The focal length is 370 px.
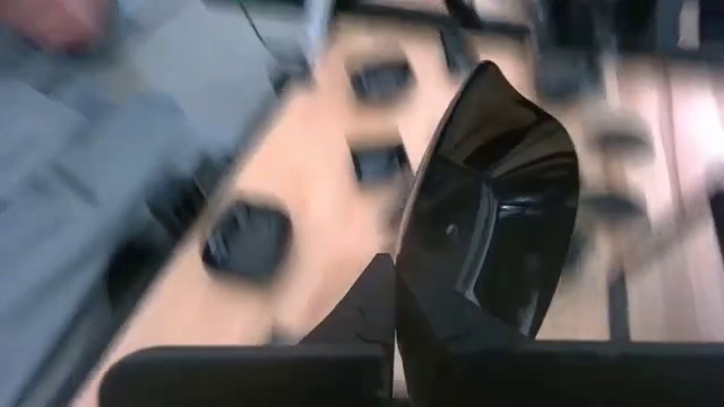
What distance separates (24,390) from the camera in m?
0.436

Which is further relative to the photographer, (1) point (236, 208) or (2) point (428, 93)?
(2) point (428, 93)

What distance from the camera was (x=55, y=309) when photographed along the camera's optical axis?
18.94 inches

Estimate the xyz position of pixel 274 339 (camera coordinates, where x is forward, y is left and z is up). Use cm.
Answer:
(31.4, 7.3, -11.3)

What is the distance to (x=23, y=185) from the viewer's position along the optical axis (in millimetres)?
495

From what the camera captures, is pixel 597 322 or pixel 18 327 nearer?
pixel 597 322

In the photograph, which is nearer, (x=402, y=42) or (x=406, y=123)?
(x=406, y=123)

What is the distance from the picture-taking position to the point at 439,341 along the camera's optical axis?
0.207ft

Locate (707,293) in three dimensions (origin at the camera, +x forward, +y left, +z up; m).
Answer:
(0.328, -0.315, -0.077)

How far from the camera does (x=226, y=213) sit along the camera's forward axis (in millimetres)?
367

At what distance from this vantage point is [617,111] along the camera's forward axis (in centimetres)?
47.3

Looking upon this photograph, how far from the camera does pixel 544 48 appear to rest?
0.534 meters

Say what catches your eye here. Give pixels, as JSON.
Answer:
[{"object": "teardrop plate", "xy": [497, 204]}]

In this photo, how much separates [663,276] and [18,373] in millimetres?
712

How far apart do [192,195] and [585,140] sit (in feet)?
1.484

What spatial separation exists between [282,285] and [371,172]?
15.8 centimetres

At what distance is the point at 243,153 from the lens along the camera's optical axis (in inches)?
17.79

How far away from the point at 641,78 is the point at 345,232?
479 mm
